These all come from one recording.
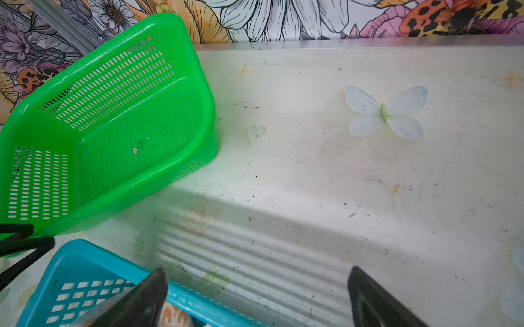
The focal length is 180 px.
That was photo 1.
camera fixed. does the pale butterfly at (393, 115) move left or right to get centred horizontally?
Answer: left
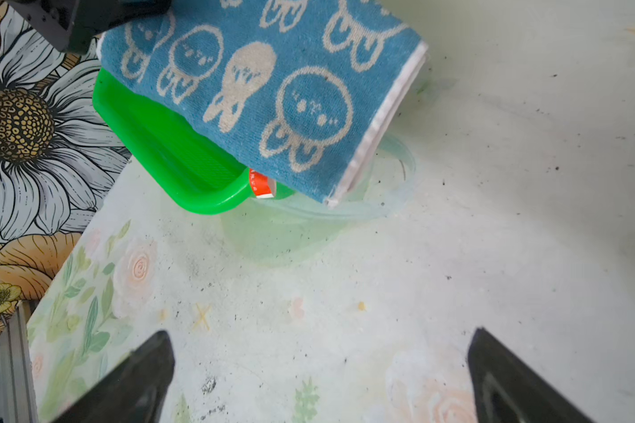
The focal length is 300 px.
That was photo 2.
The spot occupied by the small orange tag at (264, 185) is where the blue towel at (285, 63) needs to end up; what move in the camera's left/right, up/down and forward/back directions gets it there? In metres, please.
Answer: left: 0.015, down: 0.082 and forward: 0.001
